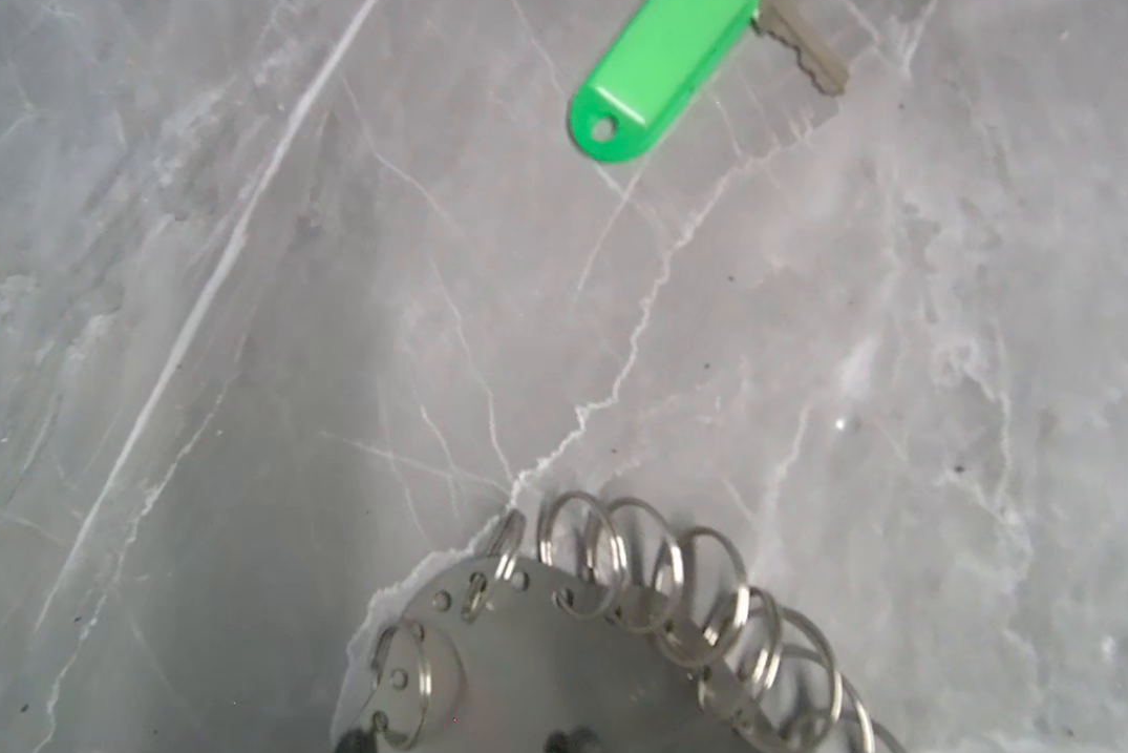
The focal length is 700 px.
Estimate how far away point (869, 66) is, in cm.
13.7
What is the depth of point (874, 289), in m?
0.13
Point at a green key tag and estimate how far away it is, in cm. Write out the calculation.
Pixel: (696, 14)
Opposite edges: (628, 24), (703, 82)
Apparent span = sqrt((703 - 628)**2 + (82 - 24)**2) = 95 px
Physical span ~ 2.1 cm
Distance from the camera = focal length * physical span / apparent span = 700 * 2.1 / 95 = 15.5 cm
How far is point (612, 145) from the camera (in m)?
0.15
